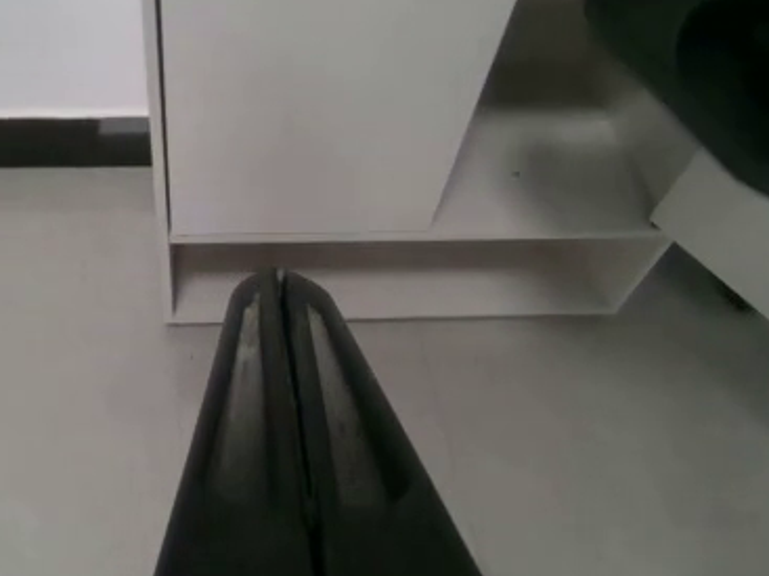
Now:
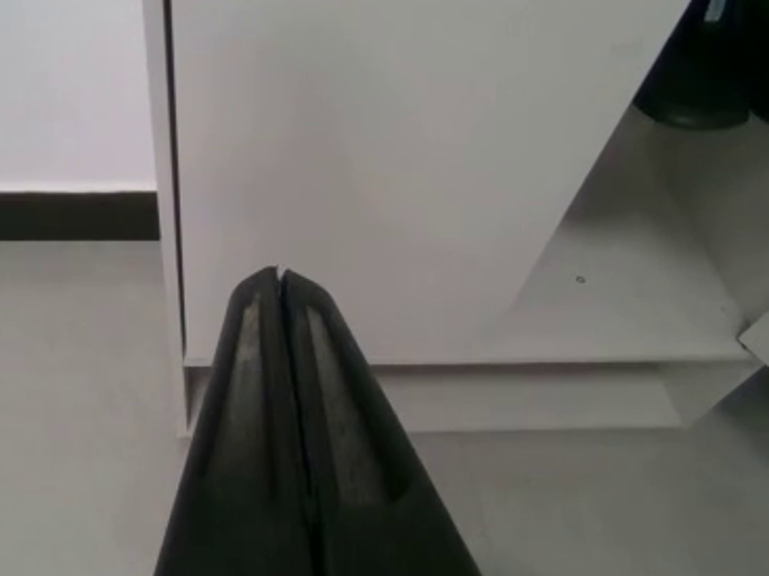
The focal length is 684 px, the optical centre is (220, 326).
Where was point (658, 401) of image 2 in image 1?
[589, 289]
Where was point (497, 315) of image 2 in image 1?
[439, 190]
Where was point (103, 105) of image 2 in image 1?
[95, 33]
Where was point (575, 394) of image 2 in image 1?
[516, 286]
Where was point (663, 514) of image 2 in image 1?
[592, 382]
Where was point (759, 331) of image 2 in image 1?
[662, 206]
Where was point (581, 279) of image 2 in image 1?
[515, 173]
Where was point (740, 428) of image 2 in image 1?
[661, 314]
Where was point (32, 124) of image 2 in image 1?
[31, 52]
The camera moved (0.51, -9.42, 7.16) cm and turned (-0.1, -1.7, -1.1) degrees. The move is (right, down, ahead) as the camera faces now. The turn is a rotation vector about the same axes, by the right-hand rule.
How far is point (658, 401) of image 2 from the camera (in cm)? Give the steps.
In image 1: (589, 289)
Lens distortion: too large to triangulate
Estimated depth ≈ 57.5 cm
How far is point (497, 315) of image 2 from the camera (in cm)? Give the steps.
In image 1: (439, 190)
Lens distortion: small
With the camera's turn undone = (439, 190) rotated by (0.1, 1.7, 1.1) degrees = (464, 192)
Disparity in y = 192 - 315 = -123 px
Pixels from centre = 192 - 326 = -134 px
Depth = (focal length × move down - pixels from centre × move ahead) / disparity = (684 × (-9.42) - (-134) × 7.16) / (-123) = (-6443.28 - (-959.44)) / (-123) = -5483.84 / (-123) = 44.6 cm
